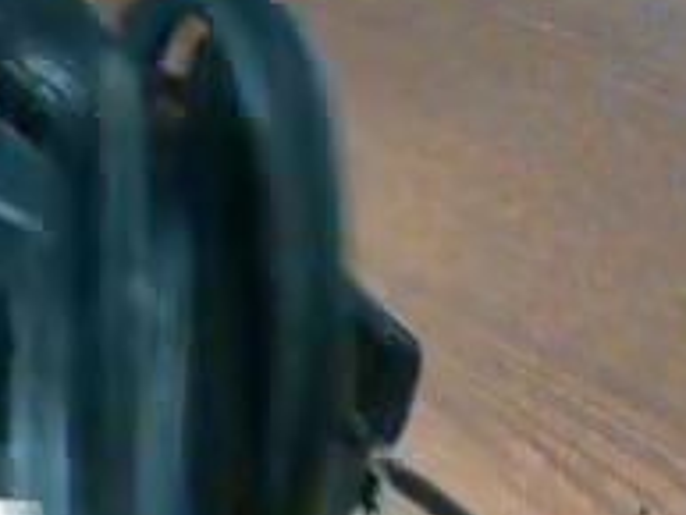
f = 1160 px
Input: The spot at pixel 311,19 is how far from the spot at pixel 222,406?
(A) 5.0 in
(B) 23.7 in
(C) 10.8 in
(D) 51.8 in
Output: B
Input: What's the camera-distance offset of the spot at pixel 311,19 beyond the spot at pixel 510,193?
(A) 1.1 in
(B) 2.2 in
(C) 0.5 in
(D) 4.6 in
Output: D
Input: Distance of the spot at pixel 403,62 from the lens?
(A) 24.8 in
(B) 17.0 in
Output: A
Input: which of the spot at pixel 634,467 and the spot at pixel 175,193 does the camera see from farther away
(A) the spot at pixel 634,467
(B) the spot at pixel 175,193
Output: A
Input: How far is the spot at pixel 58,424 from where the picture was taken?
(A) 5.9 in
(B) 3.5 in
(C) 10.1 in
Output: B
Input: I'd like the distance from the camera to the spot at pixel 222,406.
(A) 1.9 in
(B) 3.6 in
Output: B
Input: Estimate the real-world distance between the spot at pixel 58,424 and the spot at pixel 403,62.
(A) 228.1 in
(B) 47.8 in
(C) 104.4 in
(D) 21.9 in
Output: D
